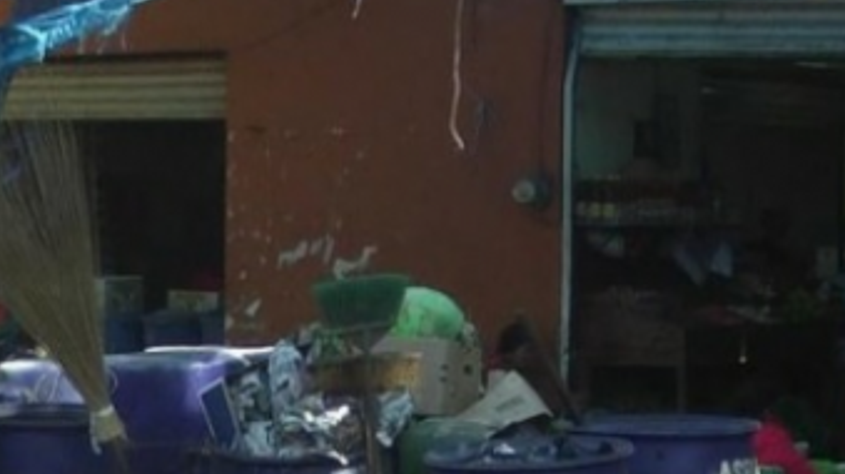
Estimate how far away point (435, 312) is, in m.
11.11
